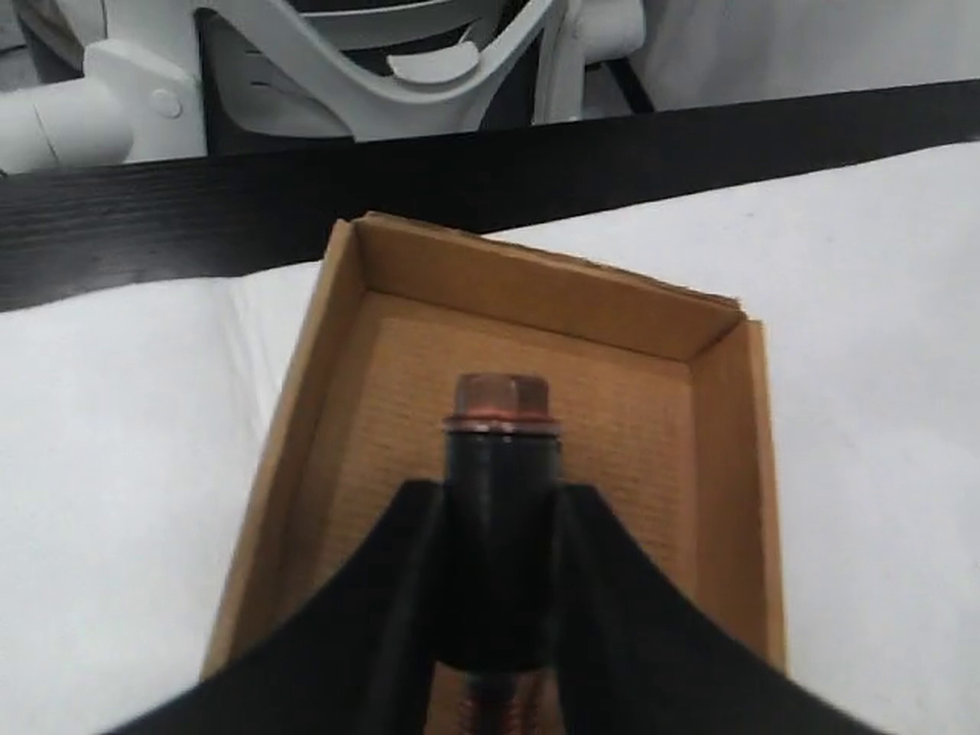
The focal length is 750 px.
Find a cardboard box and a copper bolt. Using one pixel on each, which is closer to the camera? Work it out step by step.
Cardboard box: at (654, 366), depth ≈ 29.3 cm
Copper bolt: at (495, 401), depth ≈ 11.3 cm
Compare the depths: 11.3 < 29.3
Closer to the camera: copper bolt
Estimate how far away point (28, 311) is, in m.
0.258
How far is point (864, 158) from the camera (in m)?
0.377
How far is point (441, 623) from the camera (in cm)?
10.9
